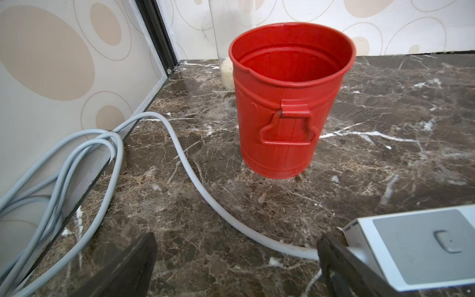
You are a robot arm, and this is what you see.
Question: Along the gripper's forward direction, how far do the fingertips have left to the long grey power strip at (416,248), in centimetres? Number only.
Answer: 1.1

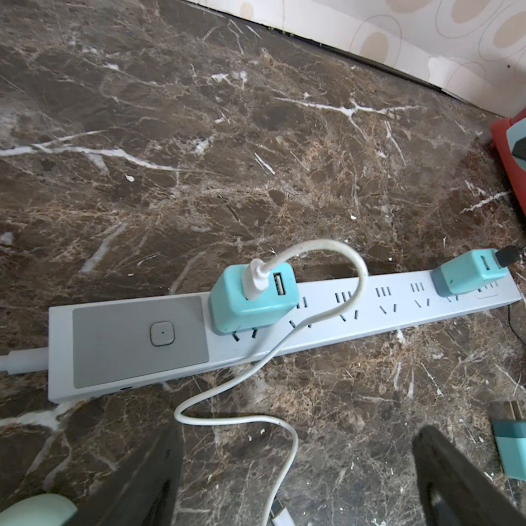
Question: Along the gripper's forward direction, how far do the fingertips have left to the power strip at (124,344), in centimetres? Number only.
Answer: 6.6

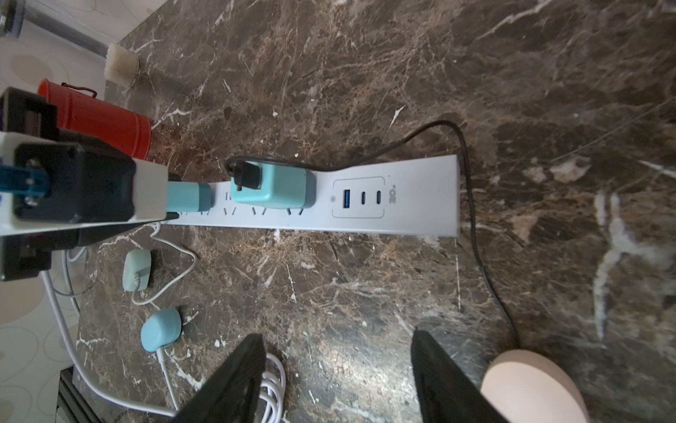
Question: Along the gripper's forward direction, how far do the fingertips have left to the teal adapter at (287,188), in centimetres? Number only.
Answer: 7.9

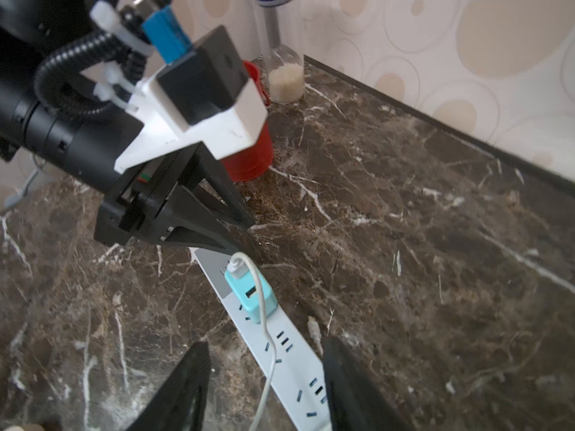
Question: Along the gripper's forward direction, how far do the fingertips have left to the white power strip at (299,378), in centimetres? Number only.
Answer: 5.8

